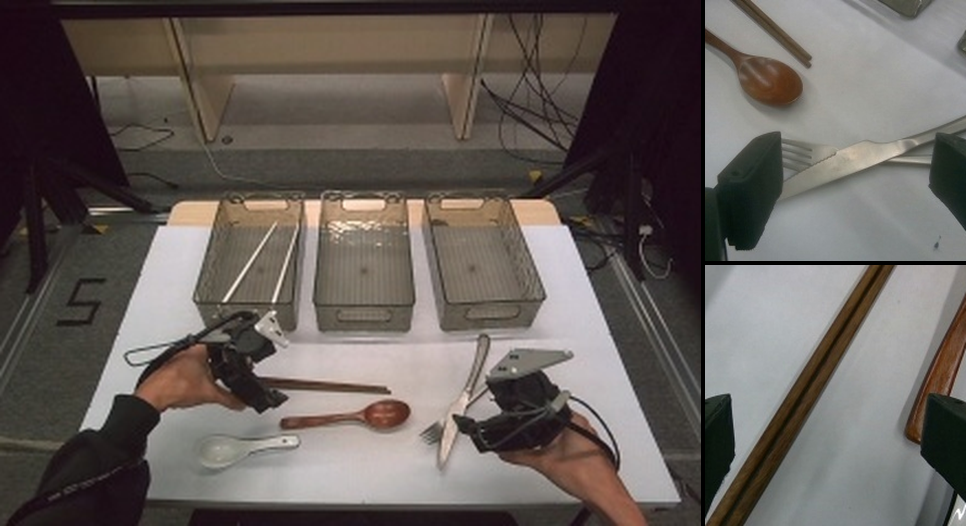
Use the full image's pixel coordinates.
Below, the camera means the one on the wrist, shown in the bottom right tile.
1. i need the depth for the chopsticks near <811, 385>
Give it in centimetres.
Roughly 14.3 centimetres
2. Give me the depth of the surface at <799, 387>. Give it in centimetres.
Roughly 14.2 centimetres
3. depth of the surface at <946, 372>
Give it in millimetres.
Roughly 147 millimetres
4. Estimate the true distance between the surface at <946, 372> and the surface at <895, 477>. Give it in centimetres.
Roughly 6.1 centimetres
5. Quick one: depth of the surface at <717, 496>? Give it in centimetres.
Roughly 13.7 centimetres
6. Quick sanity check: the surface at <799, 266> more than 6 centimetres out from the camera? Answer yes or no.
Yes
